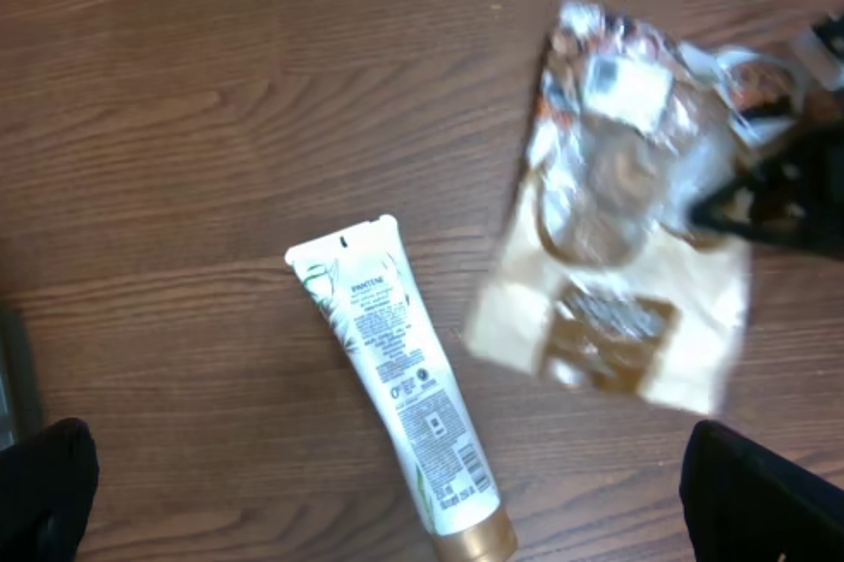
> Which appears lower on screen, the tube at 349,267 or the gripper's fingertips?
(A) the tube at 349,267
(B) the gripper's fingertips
B
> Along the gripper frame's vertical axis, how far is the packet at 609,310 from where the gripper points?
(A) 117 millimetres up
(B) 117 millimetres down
B
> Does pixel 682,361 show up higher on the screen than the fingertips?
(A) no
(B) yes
B
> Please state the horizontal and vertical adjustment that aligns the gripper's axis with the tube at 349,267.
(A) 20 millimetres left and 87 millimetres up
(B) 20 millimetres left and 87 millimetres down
B
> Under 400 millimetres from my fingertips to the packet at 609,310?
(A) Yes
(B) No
A
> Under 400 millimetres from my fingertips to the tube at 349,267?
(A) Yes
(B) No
A
